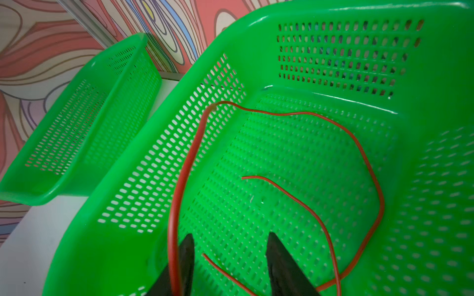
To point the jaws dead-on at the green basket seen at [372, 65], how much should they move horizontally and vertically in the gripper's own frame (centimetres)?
14.7 right and 8.3 up
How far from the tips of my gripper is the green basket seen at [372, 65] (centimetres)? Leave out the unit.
21.1
